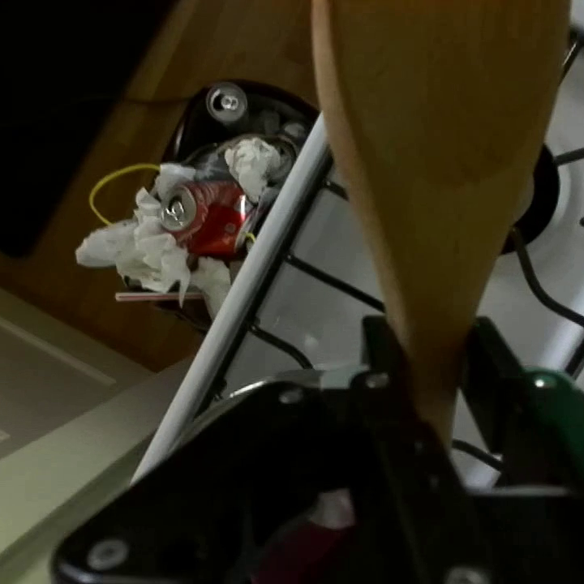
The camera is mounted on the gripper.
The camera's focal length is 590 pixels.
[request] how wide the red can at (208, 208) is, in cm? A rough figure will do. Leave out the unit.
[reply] 10
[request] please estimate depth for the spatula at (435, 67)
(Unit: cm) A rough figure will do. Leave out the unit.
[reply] 12
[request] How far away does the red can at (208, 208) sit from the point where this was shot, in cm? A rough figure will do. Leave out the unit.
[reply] 71
